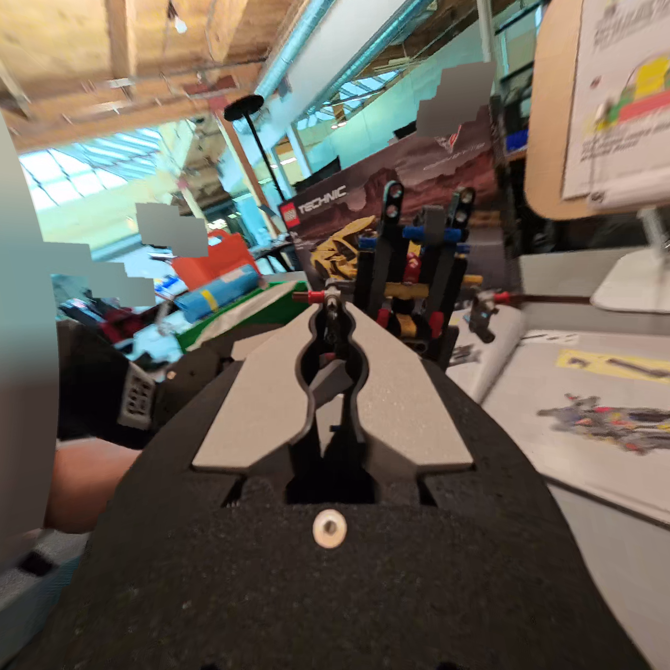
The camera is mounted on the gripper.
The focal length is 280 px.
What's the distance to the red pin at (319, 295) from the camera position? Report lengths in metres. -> 0.136
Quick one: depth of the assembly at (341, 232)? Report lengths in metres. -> 0.495
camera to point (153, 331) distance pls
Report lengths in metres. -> 1.495
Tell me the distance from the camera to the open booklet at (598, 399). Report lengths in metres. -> 0.239
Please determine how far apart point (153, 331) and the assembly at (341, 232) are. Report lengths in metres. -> 1.408
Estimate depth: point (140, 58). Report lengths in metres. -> 3.604
